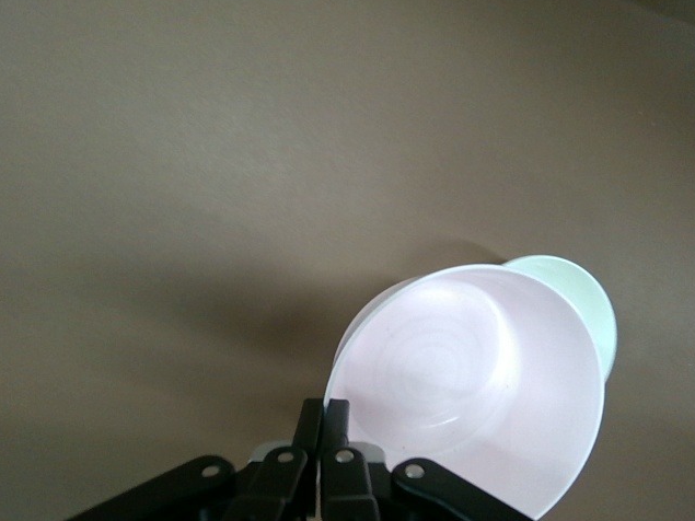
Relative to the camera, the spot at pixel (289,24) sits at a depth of 0.278 metres.
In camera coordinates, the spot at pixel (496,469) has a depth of 0.185 metres.
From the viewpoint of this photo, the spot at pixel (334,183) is 0.292 metres away.
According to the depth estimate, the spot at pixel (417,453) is 0.198 metres from the camera.
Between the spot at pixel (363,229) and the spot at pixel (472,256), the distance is 0.084 metres.
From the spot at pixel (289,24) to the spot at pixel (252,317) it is 0.197 metres.
